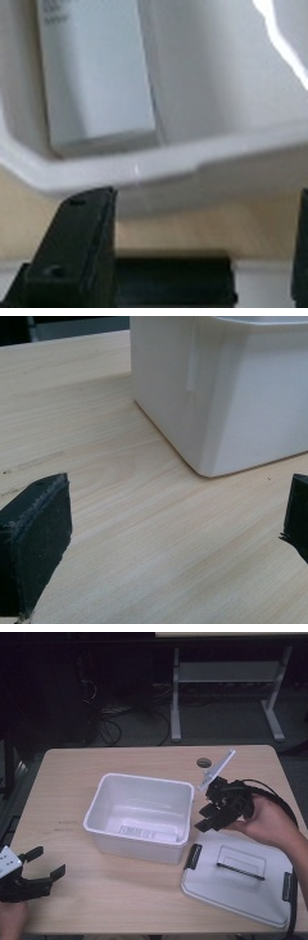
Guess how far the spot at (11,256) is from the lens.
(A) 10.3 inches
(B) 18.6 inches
(A) 10.3 inches

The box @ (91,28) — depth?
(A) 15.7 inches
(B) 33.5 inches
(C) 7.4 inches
(C) 7.4 inches

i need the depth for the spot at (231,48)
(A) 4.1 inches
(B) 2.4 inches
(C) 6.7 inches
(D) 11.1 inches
(D) 11.1 inches

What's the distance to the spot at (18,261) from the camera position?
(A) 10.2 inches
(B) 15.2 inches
(A) 10.2 inches

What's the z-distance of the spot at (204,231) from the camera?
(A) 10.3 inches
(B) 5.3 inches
(A) 10.3 inches

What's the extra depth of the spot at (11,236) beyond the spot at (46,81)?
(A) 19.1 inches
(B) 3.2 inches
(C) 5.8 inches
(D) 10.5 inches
(B) 3.2 inches

